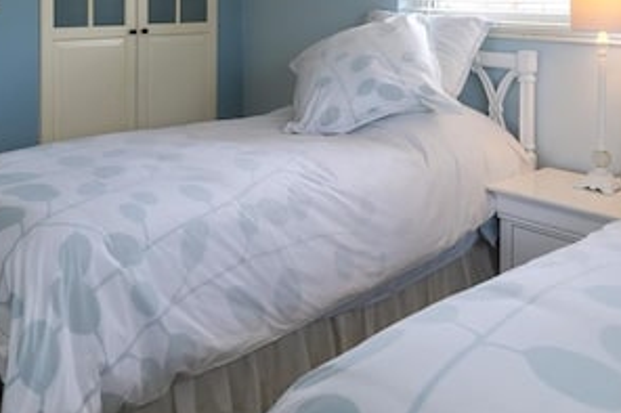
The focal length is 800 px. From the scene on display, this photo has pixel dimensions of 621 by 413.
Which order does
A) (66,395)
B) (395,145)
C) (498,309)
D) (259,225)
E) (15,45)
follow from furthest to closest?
(15,45) → (395,145) → (259,225) → (66,395) → (498,309)

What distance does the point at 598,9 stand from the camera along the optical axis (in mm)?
2518

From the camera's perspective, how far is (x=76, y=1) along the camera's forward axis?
3.66 metres

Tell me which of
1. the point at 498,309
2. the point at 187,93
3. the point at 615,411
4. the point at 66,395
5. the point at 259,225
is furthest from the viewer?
the point at 187,93

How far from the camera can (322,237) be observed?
7.37 ft

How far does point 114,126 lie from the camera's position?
3.90 metres

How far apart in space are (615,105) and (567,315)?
6.09 feet

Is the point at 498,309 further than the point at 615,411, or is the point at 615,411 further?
the point at 498,309

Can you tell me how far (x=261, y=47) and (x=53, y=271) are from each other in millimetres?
2718

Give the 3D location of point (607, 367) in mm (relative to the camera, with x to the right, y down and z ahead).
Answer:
(389, 209, 1096)

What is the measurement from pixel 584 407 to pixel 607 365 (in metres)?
0.12

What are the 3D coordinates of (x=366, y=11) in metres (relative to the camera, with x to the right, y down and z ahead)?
(0.26, -0.91, 3.64)

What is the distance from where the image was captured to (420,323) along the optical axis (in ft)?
4.08

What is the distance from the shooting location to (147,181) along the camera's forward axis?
2.14 m

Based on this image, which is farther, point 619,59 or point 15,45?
point 15,45

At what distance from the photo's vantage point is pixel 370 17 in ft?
11.6

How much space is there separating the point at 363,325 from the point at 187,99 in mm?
2061

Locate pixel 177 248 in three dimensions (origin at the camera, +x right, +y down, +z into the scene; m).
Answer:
(-0.32, 0.10, 1.93)

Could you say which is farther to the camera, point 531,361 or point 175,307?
point 175,307

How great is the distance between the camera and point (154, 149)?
8.29 feet

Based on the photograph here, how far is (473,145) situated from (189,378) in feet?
4.40

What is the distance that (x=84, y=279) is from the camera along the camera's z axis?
5.75 feet

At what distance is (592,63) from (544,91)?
0.70 feet
